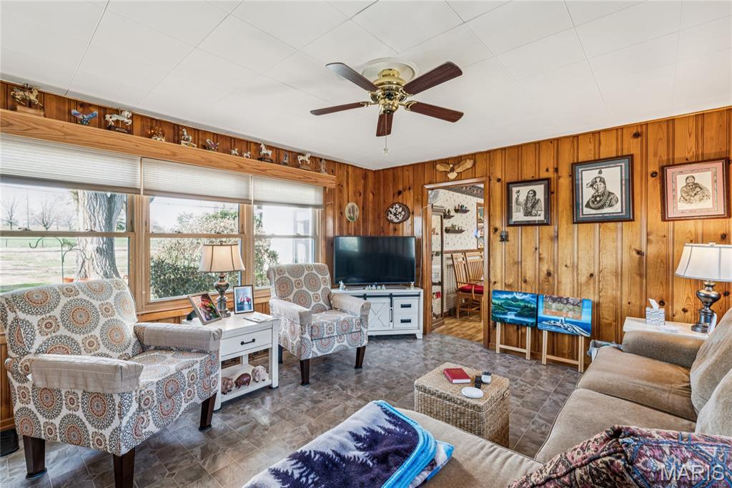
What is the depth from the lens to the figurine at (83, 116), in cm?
250.9
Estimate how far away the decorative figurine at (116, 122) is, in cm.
265.9
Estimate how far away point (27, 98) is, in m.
2.236
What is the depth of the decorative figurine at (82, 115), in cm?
250.9
